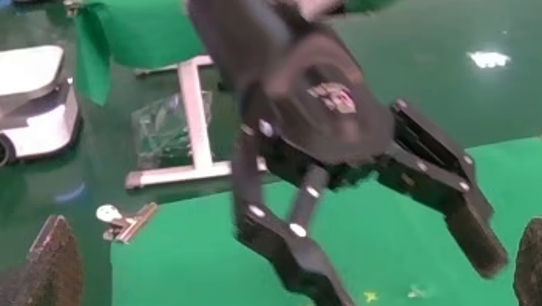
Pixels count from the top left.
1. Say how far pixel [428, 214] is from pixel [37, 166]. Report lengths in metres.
1.983
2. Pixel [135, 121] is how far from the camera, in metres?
2.701
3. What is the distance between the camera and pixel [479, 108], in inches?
75.7
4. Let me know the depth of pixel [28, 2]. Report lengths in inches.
173.2
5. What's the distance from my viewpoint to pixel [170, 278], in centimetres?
71.3
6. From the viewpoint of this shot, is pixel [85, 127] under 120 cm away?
No
